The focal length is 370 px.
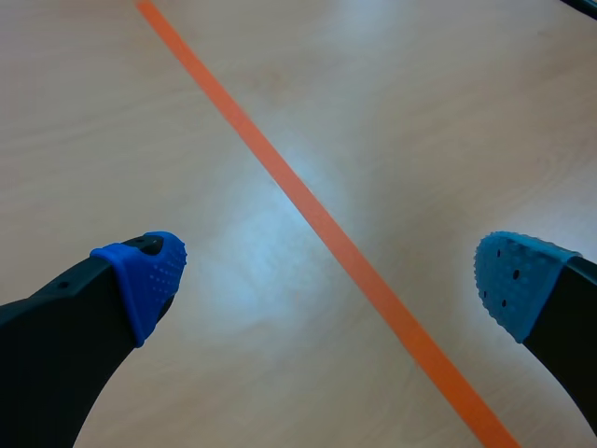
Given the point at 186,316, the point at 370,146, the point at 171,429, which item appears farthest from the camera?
the point at 370,146

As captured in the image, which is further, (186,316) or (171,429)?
(186,316)

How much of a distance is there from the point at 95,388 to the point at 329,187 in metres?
0.25

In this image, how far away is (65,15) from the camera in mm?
375

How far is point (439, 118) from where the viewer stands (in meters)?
0.36

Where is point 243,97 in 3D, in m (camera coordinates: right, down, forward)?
(-0.054, -0.126, 0.345)

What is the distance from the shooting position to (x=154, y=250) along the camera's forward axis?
3.77 inches

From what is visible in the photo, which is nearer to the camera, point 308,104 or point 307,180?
point 307,180

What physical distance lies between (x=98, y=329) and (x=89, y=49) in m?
0.38

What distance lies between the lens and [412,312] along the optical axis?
25.9cm

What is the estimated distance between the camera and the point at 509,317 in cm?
9.4

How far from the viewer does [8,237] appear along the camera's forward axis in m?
0.25

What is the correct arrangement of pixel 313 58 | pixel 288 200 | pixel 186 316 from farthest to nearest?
pixel 313 58 > pixel 288 200 > pixel 186 316

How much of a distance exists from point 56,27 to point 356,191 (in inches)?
13.54

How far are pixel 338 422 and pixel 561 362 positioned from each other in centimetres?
16.5

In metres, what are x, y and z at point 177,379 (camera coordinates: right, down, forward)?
(-0.075, 0.090, 0.221)

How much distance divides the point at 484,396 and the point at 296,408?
123 mm

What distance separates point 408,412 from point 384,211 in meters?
0.15

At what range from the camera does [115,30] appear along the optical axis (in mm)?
372

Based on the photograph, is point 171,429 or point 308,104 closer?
point 171,429

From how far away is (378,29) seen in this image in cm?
42.5

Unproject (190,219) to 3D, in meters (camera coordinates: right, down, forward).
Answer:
(-0.083, -0.008, 0.275)

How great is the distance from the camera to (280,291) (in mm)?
256
